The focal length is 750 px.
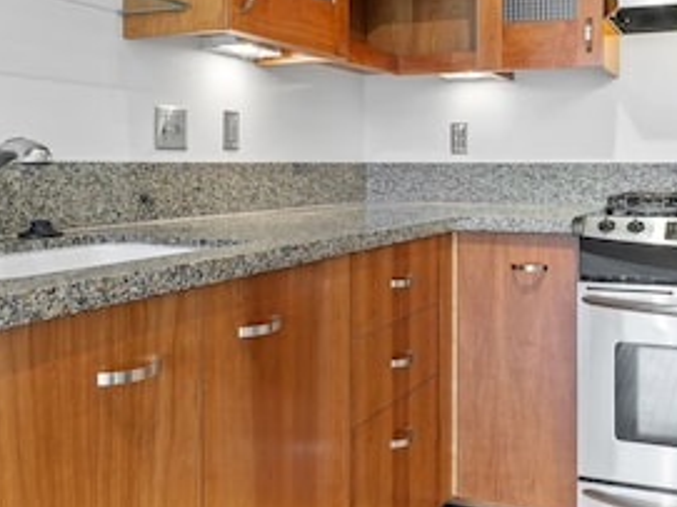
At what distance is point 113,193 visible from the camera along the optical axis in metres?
1.92

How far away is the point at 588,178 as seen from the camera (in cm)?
265

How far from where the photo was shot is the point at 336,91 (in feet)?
9.27

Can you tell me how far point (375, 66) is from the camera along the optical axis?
2.47m

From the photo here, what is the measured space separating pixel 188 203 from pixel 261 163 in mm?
349

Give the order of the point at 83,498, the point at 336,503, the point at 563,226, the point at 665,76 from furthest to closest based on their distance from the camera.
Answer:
the point at 665,76 > the point at 563,226 > the point at 336,503 > the point at 83,498

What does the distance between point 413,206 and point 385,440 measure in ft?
3.67

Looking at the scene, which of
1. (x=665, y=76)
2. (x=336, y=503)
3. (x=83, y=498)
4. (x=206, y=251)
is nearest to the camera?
(x=83, y=498)

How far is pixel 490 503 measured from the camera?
2304 millimetres

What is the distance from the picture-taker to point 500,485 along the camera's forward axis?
2273mm

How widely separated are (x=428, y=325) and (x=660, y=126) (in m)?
1.18

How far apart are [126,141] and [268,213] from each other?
59cm

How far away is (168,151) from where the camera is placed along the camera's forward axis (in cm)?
208

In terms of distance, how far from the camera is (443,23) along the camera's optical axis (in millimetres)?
2830

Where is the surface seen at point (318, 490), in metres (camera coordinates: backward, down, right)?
(-1.66, 0.49, -0.03)

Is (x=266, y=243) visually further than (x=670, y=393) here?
No

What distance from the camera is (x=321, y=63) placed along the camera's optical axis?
2.54 meters

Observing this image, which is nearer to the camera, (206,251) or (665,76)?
(206,251)

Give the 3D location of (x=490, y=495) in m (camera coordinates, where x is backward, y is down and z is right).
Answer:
(-2.29, 0.72, 0.47)

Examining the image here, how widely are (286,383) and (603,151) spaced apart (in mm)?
1651

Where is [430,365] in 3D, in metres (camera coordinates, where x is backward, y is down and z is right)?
(-2.18, 0.32, 0.28)

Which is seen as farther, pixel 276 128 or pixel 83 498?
pixel 276 128

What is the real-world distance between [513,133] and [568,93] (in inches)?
10.2
